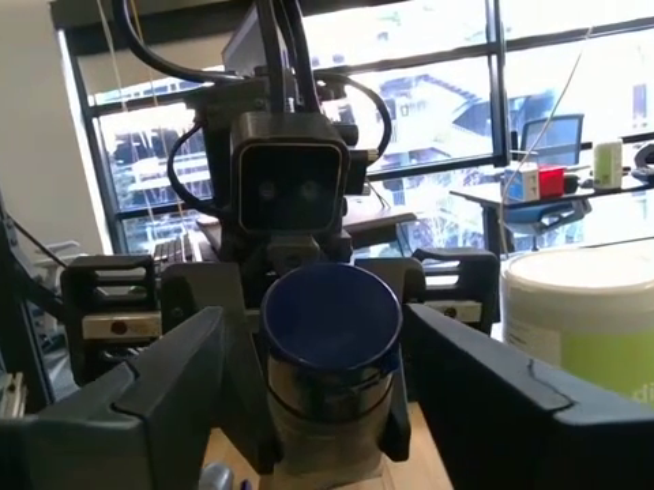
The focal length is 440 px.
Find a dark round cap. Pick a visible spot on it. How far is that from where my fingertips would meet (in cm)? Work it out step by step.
Where the fingertips would meet: at (321, 318), depth ≈ 10.9 cm
Dark round cap: at (331, 313), depth ≈ 9.3 cm
Ahead = object depth - fingertip depth = 9.3 - 10.9 = -1.6 cm
Right of the fingertips ≈ 0.1 cm
Down from the fingertips ≈ -0.4 cm
Distance = √(ahead² + right² + down²) = √((-1.6)² + 0.1² + (-0.4)²) = 1.7 cm
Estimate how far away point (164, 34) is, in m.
3.082
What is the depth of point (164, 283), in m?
0.165
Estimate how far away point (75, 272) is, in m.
0.183
